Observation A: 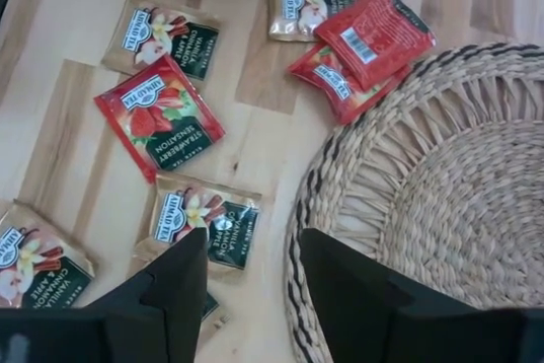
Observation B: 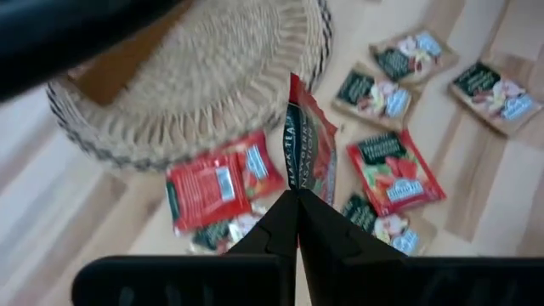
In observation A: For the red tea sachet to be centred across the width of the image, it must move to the right.
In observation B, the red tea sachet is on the right.
